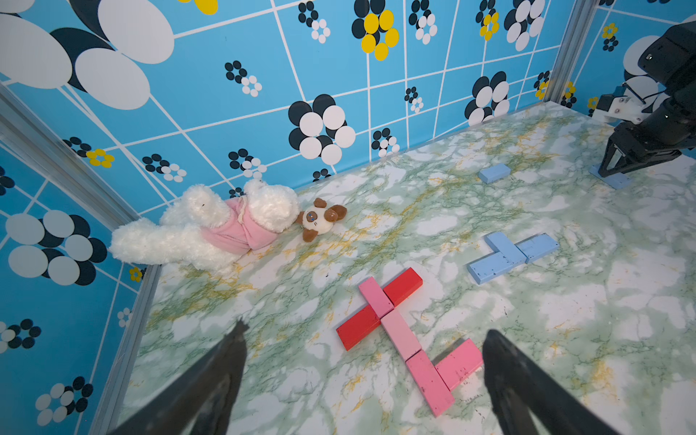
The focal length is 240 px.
what's the side-to-side gap from the fingers to the fluffy white plush toy at (x=206, y=231)
In meters, please. Roughly is fine. Just the number. Positive means right.
Answer:
-0.25
The pink foot block at (x=462, y=361) sits on which side of the fingers, left or right?
Answer:
right
0.17 meters forward along the gripper axis — would that still leave it short of the fluffy white plush toy at (x=206, y=231)?
Answer:
Yes.
how much further forward from the jaw tips to the pink foot block at (x=462, y=361)
In meters, please. Roughly is fine. Just the number.
Answer:
0.13
